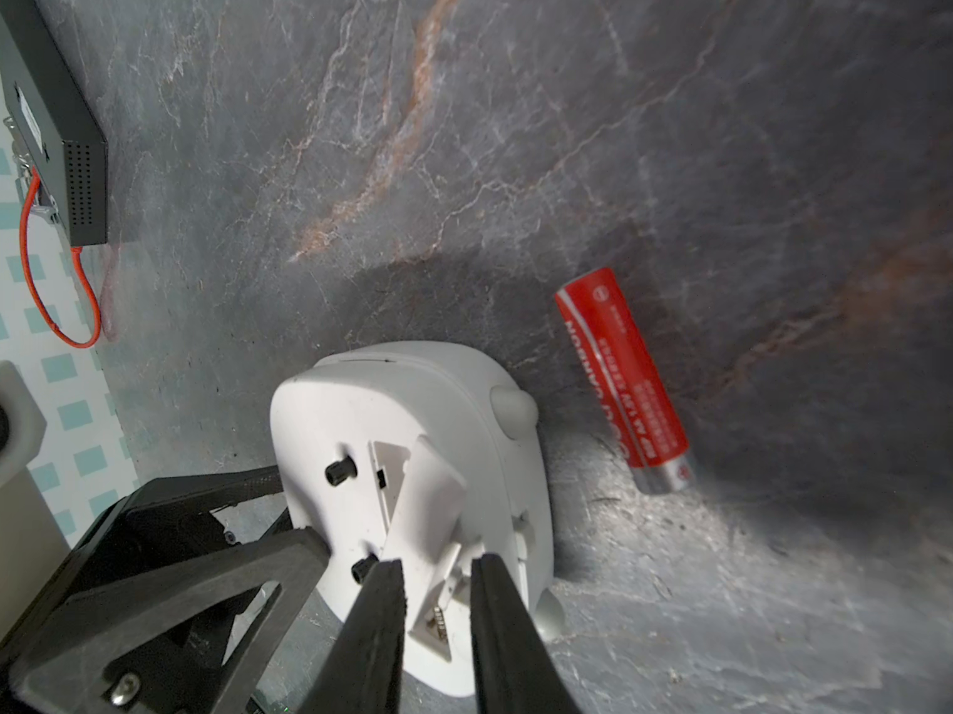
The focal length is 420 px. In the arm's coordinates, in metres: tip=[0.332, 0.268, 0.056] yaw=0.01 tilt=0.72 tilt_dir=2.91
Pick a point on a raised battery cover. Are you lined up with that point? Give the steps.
Raised battery cover: at (423, 502)
Going straight down, the gripper lands at: (471, 561)
Gap right in the picture ≈ -0.013 m
Gap up in the picture ≈ 0.012 m
Picture right, in the arm's axes = (cos(yaw), sin(yaw)) = (cos(0.01), sin(0.01)) = (1.000, 0.010)
Picture up, in the arm's axes = (-sin(yaw), cos(yaw)) = (-0.010, 1.000)
Move = gap right × picture right + gap up × picture up = -0.013 × (1.000, 0.010) + 0.012 × (-0.010, 1.000) = (-0.013, 0.012) m
Goal = tip + move = (0.332, 0.268) + (-0.013, 0.012) = (0.319, 0.280) m
Length of the move = √((-0.013)² + 0.012²) = 0.018 m
Lined up (within 0.02 m)? 0.018 < 0.02, so yes
